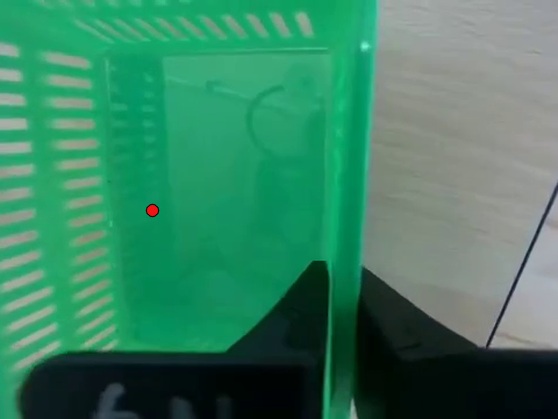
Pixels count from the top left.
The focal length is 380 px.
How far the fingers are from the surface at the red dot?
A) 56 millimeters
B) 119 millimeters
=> B)
